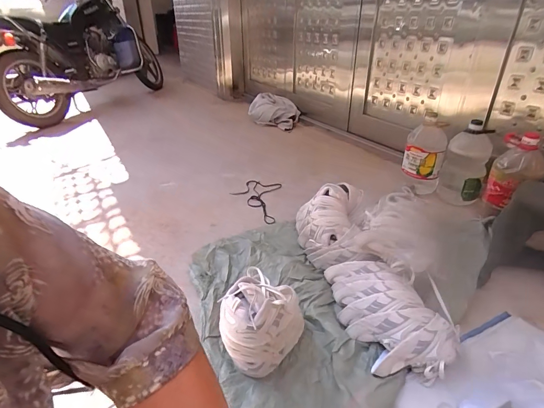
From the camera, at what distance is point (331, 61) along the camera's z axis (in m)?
2.430

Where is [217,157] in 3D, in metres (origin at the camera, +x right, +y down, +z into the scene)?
(-0.334, -0.283, 2.046)

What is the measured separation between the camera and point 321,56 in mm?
2514

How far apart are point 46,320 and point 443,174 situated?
4.891ft

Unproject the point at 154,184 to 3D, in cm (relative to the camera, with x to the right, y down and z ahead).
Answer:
(-60.0, -9.7, 170.4)

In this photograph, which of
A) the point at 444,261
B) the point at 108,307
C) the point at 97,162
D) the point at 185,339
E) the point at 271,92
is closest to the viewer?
the point at 108,307

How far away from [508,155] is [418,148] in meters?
0.309

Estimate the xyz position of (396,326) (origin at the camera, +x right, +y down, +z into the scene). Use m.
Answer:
(0.291, 0.286, 0.784)

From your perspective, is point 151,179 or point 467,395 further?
point 151,179

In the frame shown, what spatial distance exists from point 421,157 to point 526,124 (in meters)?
0.399

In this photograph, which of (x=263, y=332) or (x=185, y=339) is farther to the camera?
(x=263, y=332)

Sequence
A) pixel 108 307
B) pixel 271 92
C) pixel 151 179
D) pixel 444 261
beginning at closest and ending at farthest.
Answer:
pixel 108 307 → pixel 444 261 → pixel 151 179 → pixel 271 92

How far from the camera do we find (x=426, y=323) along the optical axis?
762 millimetres

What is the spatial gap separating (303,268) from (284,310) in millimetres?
248

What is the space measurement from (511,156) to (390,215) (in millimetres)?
602

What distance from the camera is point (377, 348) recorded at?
2.752 ft

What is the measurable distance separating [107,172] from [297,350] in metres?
1.605

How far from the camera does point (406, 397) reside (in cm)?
74.3

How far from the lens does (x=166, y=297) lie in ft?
0.913

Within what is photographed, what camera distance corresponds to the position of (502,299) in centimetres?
96.2

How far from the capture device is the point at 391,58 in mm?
1787

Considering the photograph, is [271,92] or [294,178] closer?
[294,178]

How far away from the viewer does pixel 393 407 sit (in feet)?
2.409
